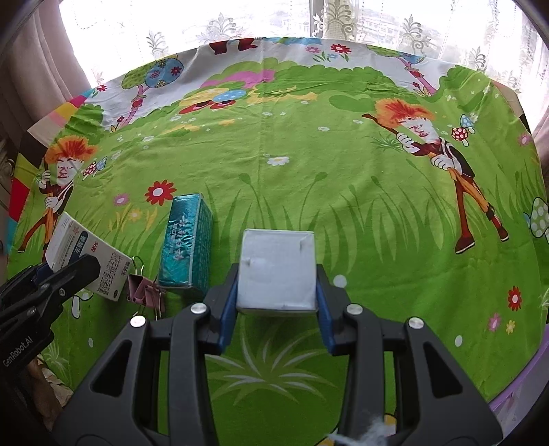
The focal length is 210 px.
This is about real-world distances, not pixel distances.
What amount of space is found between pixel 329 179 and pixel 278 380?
0.167 m

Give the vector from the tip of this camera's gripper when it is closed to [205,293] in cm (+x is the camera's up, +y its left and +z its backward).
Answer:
(-1.8, 5.0, -0.1)

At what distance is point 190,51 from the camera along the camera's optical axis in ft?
1.125

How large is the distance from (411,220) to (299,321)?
0.125 metres

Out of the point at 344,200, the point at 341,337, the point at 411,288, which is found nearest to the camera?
the point at 341,337

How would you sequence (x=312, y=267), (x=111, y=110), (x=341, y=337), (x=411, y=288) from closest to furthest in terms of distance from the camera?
(x=341, y=337)
(x=312, y=267)
(x=411, y=288)
(x=111, y=110)

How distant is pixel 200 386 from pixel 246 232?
83 millimetres

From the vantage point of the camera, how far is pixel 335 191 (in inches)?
7.02

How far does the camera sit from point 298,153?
0.682ft

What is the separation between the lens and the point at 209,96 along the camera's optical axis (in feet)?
1.015

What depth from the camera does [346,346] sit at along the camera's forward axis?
63mm

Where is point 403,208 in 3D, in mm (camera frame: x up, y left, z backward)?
(5, -111, -165)

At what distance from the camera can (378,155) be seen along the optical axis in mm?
201

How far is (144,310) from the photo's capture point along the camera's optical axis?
0.131 m

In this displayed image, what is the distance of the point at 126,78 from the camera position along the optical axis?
0.344 meters

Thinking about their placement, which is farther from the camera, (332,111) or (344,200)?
(332,111)

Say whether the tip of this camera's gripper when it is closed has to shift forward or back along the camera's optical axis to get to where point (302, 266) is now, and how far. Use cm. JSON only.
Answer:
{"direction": "back", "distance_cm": 2.5}

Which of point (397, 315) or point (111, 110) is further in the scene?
point (111, 110)

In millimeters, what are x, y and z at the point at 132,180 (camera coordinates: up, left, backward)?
(40, 177, -211)

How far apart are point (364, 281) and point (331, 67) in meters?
0.375

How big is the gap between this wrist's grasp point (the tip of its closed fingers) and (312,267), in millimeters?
32

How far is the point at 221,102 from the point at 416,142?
0.286 m

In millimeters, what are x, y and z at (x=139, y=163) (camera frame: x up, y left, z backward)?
(64, 179, -226)

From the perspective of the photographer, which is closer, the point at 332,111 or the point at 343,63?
the point at 332,111

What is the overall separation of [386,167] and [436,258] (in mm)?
103

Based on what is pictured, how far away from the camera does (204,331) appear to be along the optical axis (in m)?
0.068

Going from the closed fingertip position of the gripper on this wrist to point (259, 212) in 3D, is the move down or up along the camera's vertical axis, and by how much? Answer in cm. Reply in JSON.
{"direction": "up", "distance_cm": 3.8}
